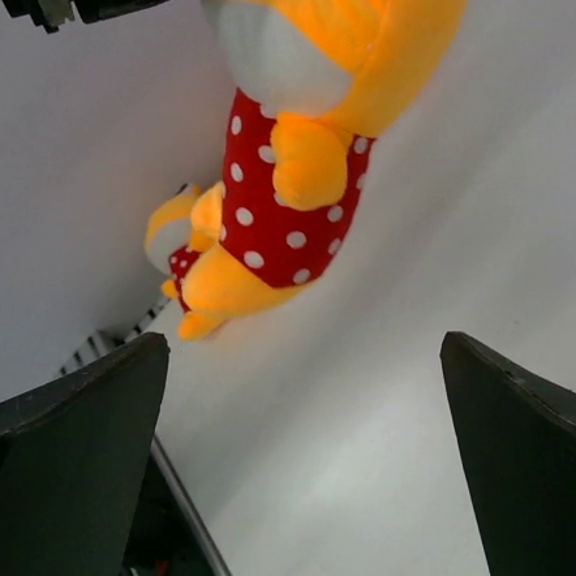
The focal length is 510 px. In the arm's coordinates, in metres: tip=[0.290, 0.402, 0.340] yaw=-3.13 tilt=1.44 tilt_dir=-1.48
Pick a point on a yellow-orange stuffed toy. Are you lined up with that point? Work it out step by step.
Yellow-orange stuffed toy: at (332, 41)
Going straight down, the gripper lands at: (513, 489)
Gap right in the image ≈ 0.025 m, ignoring height (the point only appears left of the landing spot because of the viewpoint)
Gap up in the image ≈ 0.092 m
Image right, in the arm's axes = (cos(yaw), sin(yaw)) = (cos(-3.13), sin(-3.13)) = (-1.000, -0.012)
Image up, in the arm's axes = (-sin(yaw), cos(yaw)) = (0.012, -1.000)
Move = gap right × image right + gap up × image up = 0.025 × (-1.000, -0.012) + 0.092 × (0.012, -1.000) = (-0.024, -0.092) m
Goal = tip + move = (0.290, 0.402) + (-0.024, -0.092) = (0.266, 0.310) m
Distance to move = √((-0.024)² + (-0.092)²) = 0.095 m
Lined up (within 0.02 m)? 0.095 ≥ 0.02, so no
